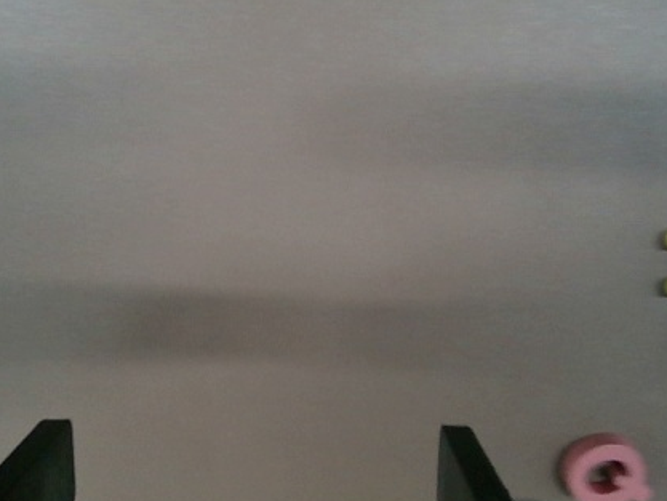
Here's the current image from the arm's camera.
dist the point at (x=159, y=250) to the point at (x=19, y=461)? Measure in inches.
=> approx 4.9 inches
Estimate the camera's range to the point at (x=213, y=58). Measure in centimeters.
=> Looks like 22.2 centimeters.
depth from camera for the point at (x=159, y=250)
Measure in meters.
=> Roughly 0.242 meters.
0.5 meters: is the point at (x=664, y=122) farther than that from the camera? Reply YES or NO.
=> NO.
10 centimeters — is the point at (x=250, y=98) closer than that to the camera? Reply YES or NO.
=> NO.
